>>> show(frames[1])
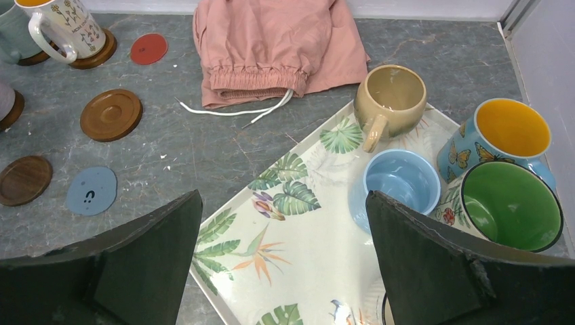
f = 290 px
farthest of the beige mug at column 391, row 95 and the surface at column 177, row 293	beige mug at column 391, row 95
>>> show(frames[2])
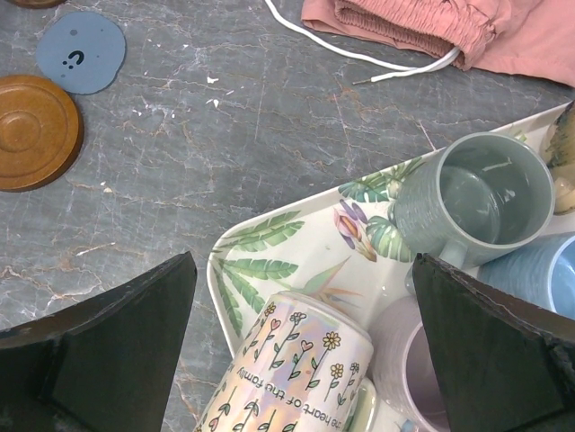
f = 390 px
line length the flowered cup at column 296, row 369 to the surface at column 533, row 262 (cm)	18.9
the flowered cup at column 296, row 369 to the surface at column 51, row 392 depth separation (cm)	16.7
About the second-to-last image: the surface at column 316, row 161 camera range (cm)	46.2
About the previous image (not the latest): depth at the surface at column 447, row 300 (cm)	7.5
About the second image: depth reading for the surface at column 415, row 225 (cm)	31.3
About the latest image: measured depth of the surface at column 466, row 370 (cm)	9.9
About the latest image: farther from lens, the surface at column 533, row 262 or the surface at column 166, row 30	surface at column 166, row 30
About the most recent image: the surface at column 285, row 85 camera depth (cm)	38.6
